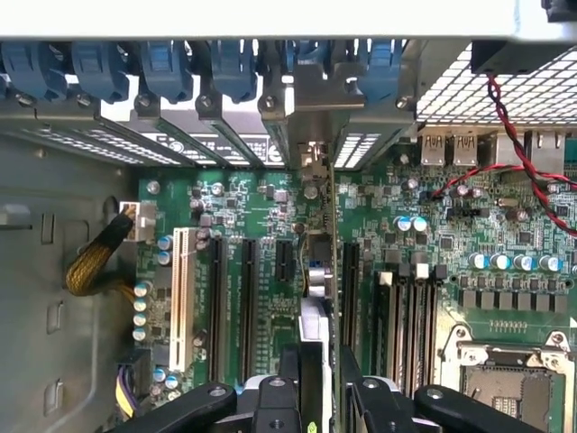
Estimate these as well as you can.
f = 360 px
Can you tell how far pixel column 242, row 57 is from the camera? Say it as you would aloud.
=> ten centimetres
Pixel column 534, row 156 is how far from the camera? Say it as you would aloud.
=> eighteen centimetres
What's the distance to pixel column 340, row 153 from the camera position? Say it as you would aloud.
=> sixteen centimetres
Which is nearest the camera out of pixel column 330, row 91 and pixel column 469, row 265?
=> pixel column 330, row 91
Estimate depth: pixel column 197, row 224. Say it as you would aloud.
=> twenty-three centimetres
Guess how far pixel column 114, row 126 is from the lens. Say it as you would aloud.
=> thirteen centimetres
